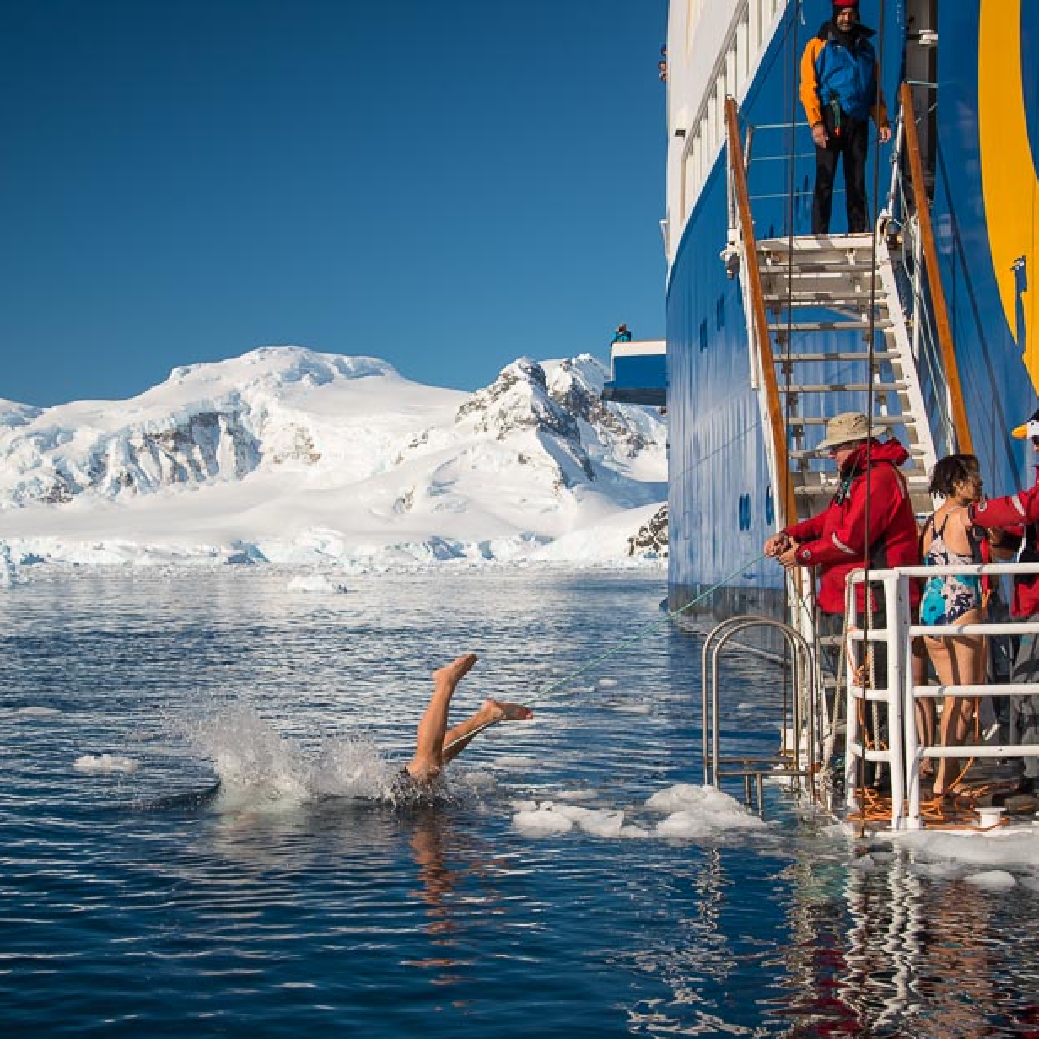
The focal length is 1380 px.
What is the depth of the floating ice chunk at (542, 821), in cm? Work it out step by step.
Opposite edges: (511, 825), (572, 820)
Actual size ≈ 37.0 cm
Apparent size = √((572 - 511)² + (825 - 820)²) = 61 px
Distance = focal length × actual size / apparent size = 1380 × 37.0 / 61 = 837.0 cm
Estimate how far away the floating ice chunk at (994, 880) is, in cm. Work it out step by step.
Opposite edges: (965, 880), (1016, 880)
Actual size ≈ 24.2 cm
Apparent size = 1016 - 965 = 51 px
Distance = focal length × actual size / apparent size = 1380 × 24.2 / 51 = 654.8 cm
